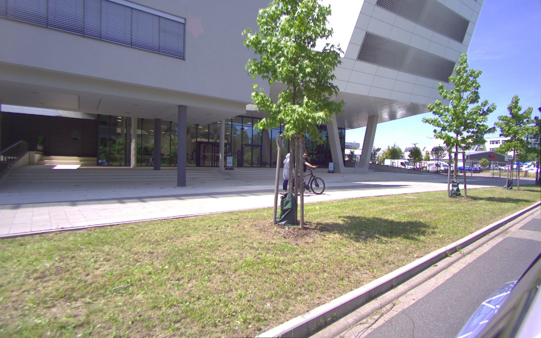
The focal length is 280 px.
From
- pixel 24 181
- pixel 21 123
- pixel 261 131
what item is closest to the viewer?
pixel 261 131

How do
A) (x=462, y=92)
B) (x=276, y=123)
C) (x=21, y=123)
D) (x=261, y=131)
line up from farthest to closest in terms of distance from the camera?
(x=21, y=123), (x=462, y=92), (x=261, y=131), (x=276, y=123)

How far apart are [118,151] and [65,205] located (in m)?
20.2

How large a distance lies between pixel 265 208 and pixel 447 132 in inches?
359

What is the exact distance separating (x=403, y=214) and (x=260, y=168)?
22269 mm

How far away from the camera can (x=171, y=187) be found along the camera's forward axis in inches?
570

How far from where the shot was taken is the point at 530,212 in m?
8.89

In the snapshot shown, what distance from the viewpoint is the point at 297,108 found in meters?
5.43

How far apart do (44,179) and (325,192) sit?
49.2 feet

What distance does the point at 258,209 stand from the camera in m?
7.89

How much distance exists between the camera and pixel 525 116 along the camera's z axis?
16.3m

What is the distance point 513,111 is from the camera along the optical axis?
16.6 m

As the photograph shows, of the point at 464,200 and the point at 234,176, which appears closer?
the point at 464,200

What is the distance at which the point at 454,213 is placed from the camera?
7.85 meters

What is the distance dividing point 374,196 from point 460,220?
4.64 meters

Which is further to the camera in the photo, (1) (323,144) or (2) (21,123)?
(2) (21,123)

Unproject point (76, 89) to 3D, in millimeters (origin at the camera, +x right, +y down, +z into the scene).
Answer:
(-8270, -3185, 12161)

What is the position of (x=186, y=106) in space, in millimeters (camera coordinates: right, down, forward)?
(-4347, -3088, 15089)

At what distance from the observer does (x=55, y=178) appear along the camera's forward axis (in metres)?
15.5

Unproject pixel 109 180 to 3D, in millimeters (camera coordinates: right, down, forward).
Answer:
(-9224, 864, 16420)

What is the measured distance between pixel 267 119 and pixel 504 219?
690cm

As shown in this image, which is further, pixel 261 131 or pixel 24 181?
pixel 24 181

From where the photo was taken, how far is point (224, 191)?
39.5ft
